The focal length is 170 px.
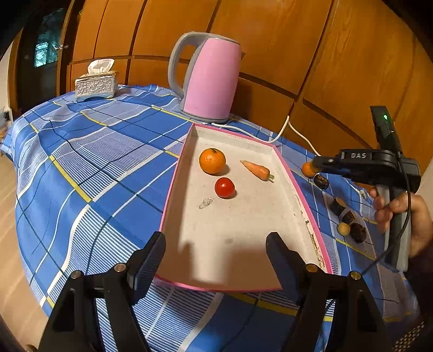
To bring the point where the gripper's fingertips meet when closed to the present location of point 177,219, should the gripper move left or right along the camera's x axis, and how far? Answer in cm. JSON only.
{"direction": "left", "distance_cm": 4.1}

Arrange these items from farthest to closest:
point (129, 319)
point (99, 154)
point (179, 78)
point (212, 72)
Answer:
point (179, 78) > point (212, 72) > point (99, 154) > point (129, 319)

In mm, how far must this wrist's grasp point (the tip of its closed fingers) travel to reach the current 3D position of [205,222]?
58

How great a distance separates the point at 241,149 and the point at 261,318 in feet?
1.03

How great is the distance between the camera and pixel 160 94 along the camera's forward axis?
547mm

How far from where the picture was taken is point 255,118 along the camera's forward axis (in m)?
0.55

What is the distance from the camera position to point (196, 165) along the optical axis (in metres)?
0.26

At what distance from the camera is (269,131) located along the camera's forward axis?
1.709ft

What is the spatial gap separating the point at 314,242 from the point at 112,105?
1.978ft

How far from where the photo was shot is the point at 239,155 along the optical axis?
32.6 cm

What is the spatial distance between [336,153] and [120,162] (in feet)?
2.17

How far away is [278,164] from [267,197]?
0.326 ft

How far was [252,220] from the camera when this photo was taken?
8.25 inches

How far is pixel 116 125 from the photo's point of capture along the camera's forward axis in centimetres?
31.4

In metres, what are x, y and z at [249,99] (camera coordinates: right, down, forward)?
(0.122, -0.311, 0.514)

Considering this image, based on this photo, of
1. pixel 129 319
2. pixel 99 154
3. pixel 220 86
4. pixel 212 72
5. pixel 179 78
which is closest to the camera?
pixel 129 319

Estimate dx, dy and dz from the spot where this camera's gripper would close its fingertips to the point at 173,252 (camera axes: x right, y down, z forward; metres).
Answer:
(-0.040, 0.027, 0.018)

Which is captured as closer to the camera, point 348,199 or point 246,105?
point 348,199

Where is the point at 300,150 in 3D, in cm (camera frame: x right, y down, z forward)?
(28.2, -12.8, 48.9)

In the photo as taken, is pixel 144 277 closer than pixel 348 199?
Yes

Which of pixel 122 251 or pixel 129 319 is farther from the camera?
pixel 122 251

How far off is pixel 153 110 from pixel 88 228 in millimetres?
372

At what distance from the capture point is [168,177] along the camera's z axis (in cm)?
23.0

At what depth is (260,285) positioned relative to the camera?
145 mm

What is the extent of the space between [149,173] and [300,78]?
53.7 cm

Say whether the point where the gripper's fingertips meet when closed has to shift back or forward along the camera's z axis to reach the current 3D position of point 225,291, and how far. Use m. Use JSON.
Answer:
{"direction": "back", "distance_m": 0.020}

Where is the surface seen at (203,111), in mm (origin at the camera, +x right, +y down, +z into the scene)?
(-30, -198, 397)
